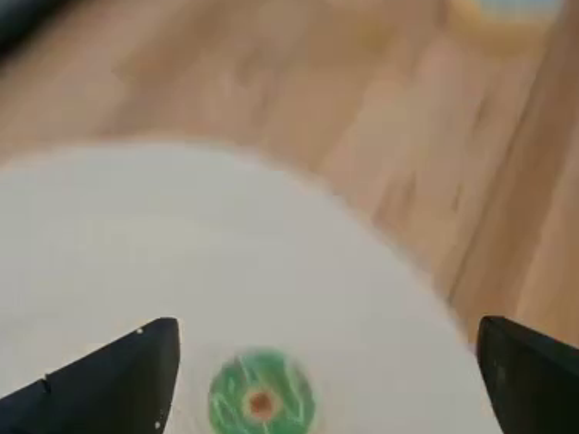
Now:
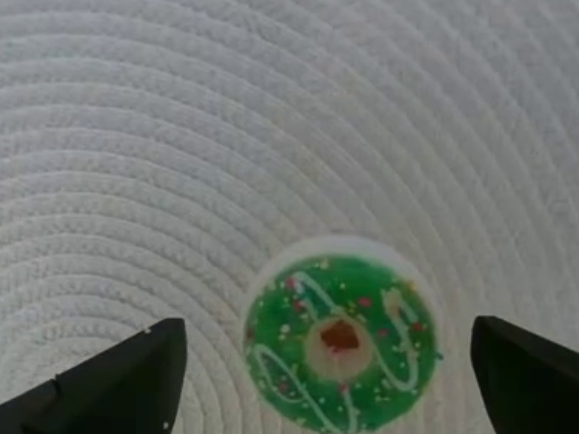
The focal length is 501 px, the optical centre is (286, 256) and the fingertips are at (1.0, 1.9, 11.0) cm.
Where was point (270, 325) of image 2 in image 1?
[224, 381]
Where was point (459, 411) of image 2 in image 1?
out of view
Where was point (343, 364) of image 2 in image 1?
[262, 415]
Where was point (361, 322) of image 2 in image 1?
[274, 389]
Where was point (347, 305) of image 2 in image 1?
[267, 377]
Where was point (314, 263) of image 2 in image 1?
[249, 352]
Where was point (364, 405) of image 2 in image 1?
[275, 432]
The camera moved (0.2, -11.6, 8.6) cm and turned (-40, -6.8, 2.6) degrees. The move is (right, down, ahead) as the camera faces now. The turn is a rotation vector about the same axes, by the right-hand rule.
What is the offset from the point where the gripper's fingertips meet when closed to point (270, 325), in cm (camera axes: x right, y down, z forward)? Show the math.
Same point in image 1: (224, 381)
Lens distortion: small
Without the rotation = (224, 381) rotated by (40, 6.8, -2.6) degrees = (281, 13)
Parallax in y = 13 - 325 = -312 px
Pixels from centre = 13 - 256 = -243 px
Depth = (focal length * move down - pixels from centre * move ahead) / parallax = (501 * (-11.6) - (-243) * 8.6) / (-312) = (-5811.6 - (-2089.8)) / (-312) = -3721.8 / (-312) = 11.9 cm
Right of the camera = (x - centre x) * depth / focal length = (270 - 286) * 11.9 / 501 = -0.4 cm
Down from the camera = (y - centre y) * depth / focal length = (325 - 256) * 11.9 / 501 = 1.6 cm
Offset = (right, down, depth) - fingertips = (-0.4, 1.6, 11.9) - (1.0, 1.9, 11.0) = (-1.4, -0.3, 0.9) cm
Between the fingers? maybe
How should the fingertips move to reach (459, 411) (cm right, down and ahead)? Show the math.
Same point in image 1: out of view, so can't triangulate
Depth by eye: about 13.2 cm
Right of the camera = (x - centre x) * depth / focal length = (459 - 286) * 13.2 / 501 = 4.6 cm
Down from the camera = (y - centre y) * depth / focal length = (411 - 256) * 13.2 / 501 = 4.1 cm
Offset = (right, down, depth) - fingertips = (4.6, 4.1, 13.2) - (1.0, 1.9, 11.0) = (3.6, 2.2, 2.2) cm
Between the fingers? no
